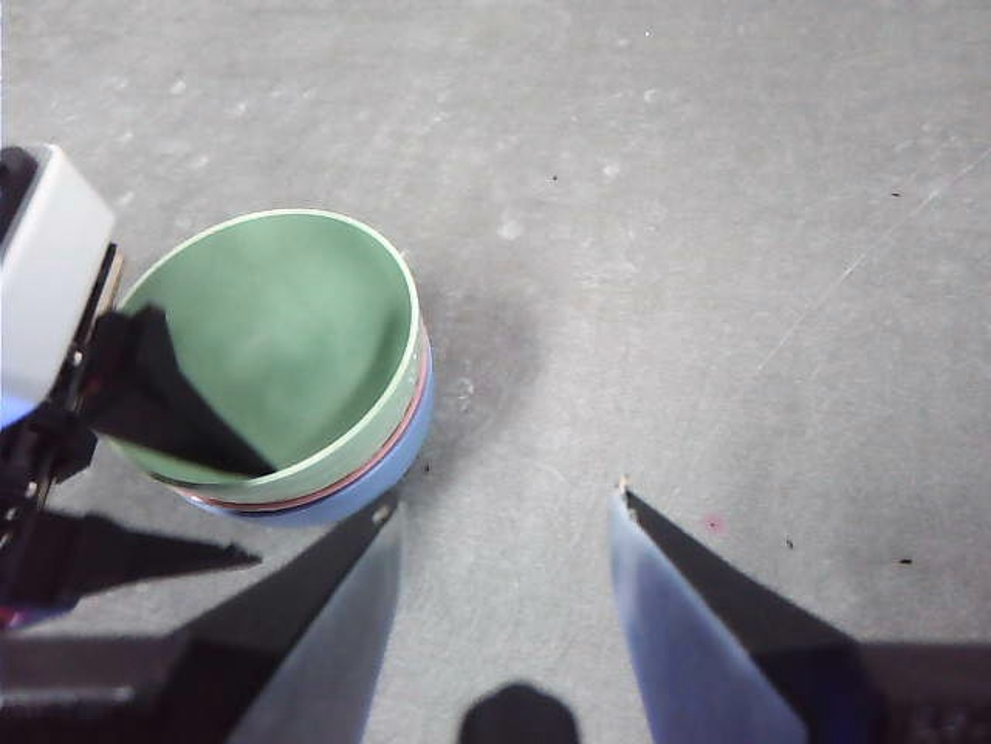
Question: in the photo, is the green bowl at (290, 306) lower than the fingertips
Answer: No.

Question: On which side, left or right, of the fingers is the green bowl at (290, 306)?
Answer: Left.

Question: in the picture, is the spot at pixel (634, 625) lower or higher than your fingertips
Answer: Lower.

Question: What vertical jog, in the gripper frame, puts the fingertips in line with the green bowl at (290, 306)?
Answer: 1.1 inches down.

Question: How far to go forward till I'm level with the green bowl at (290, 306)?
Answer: 9.8 inches.

